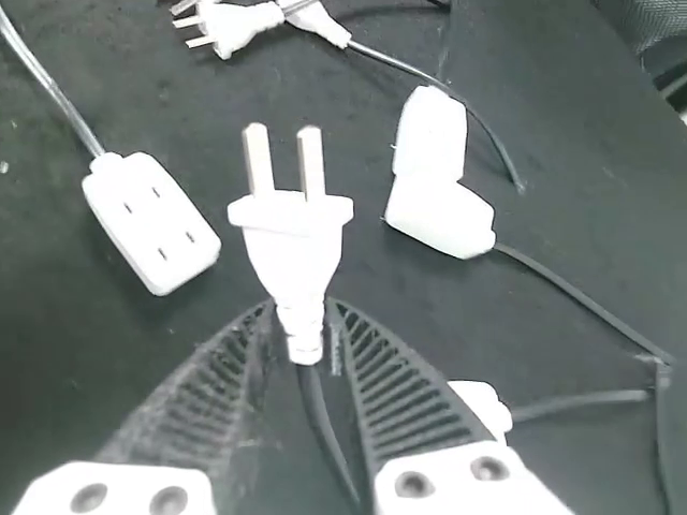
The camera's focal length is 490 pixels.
1. Where along the depth axis is the surface at (551, 172), counting from the camera?
Approximately 0.299 m.
2. I'd like to know which is nearer the camera: the plug seen at (290, 231) or the four-slot socket block seen at (150, 220).
That's the plug.
3. Let me know the depth of the surface at (557, 253).
Depth: 0.281 m.
4. Could you estimate how far the surface at (317, 17) is from the camera?
Its depth is about 0.254 m.
5. If I drew a straight line from the four-slot socket block seen at (150, 220) to the plug seen at (290, 231), how long would it be?
I get 0.097 m.
6. Ranking the surface at (39, 166) and the surface at (245, 50) by distance from the camera, which comes out farther?
Probably the surface at (245, 50).
